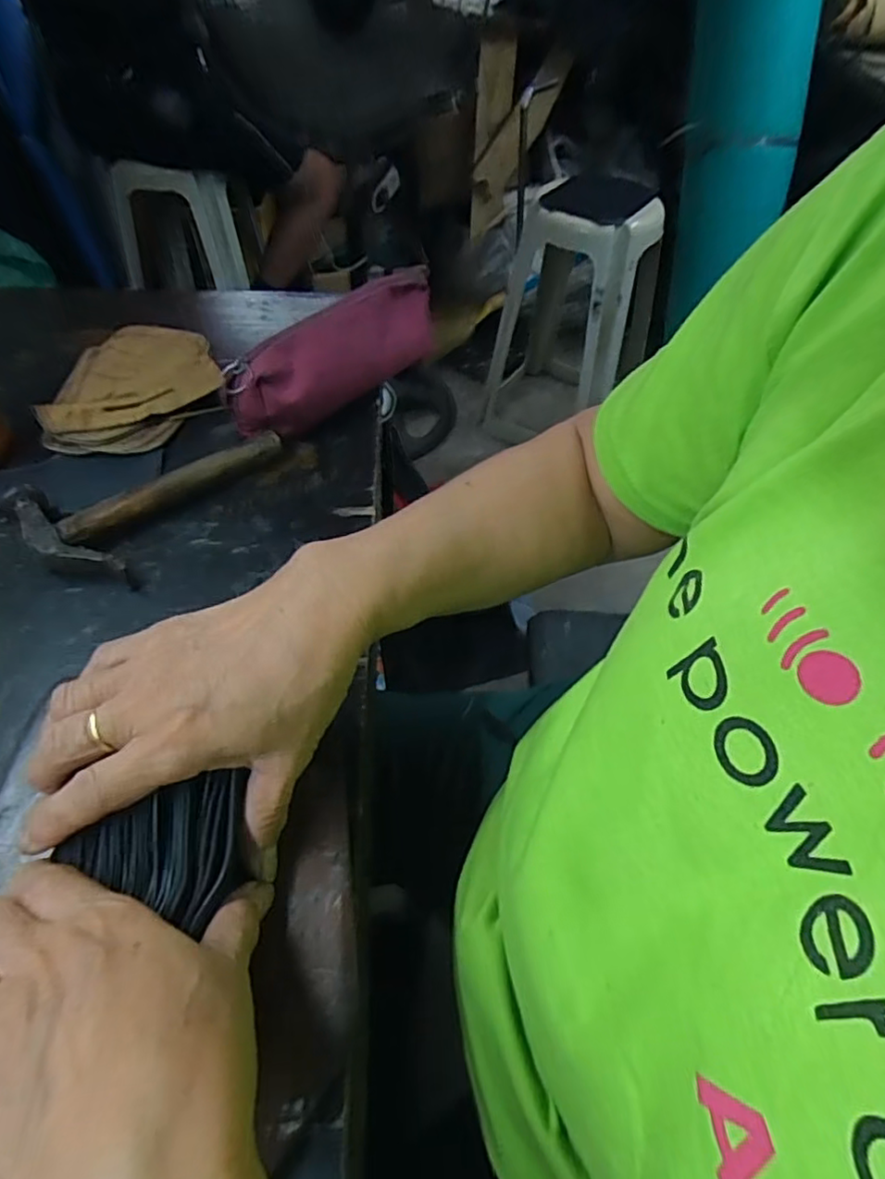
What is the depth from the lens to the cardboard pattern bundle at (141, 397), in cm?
54.1
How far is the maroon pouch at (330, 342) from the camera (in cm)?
53.1
